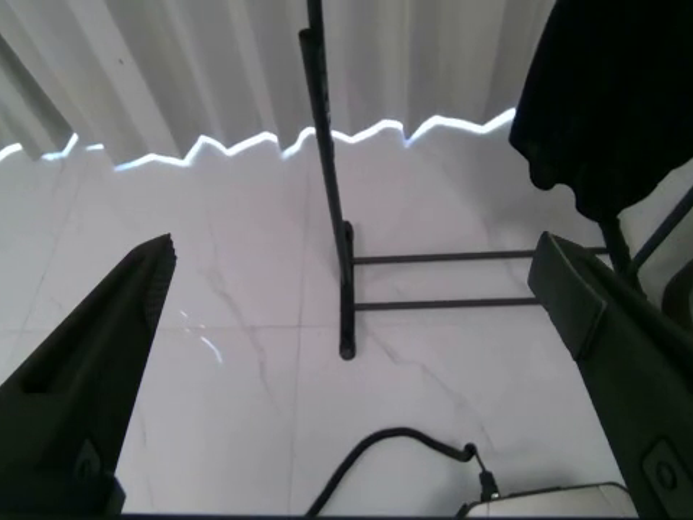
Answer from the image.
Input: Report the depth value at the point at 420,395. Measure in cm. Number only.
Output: 113.4
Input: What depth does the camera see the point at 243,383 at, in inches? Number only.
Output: 45.8
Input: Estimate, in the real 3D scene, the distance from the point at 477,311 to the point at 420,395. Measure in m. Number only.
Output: 0.272
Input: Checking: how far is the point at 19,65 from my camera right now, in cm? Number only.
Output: 135.2
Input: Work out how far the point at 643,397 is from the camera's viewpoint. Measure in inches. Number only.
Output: 5.9
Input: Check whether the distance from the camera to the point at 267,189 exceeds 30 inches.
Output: yes
